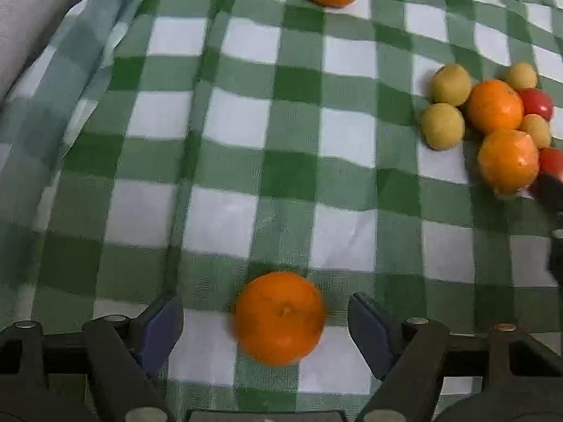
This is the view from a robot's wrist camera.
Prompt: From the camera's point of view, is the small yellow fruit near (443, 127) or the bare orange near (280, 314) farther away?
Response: Farther: the small yellow fruit

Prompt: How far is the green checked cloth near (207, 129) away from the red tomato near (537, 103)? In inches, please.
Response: It comes to 8.5 in.

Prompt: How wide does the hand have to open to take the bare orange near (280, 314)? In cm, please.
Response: Roughly 3.7 cm.

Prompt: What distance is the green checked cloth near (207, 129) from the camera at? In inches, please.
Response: About 8.0 in from the camera.

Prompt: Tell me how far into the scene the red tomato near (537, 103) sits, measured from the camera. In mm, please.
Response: Roughly 224 mm.

